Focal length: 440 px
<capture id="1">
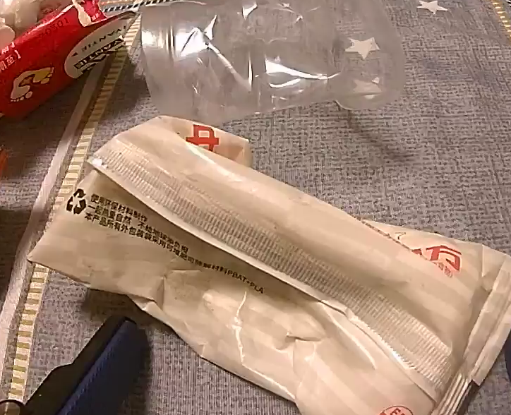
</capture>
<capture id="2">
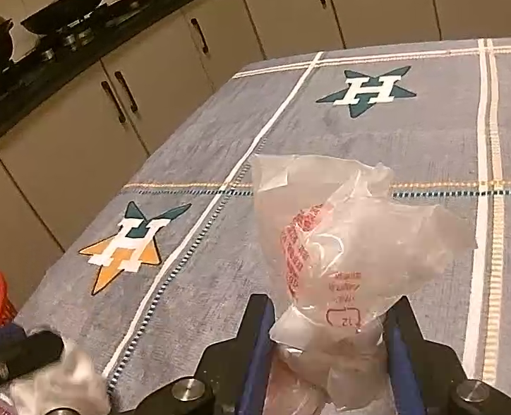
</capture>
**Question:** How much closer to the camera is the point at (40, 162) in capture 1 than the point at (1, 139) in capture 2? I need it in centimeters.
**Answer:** 68.5

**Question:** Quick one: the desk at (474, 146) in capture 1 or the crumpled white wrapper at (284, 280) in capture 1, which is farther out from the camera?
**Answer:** desk

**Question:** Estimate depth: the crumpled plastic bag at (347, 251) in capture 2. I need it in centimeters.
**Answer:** 10.4

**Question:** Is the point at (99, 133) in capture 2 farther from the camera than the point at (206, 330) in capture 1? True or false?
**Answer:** true

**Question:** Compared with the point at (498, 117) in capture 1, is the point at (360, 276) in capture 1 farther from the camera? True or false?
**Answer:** false

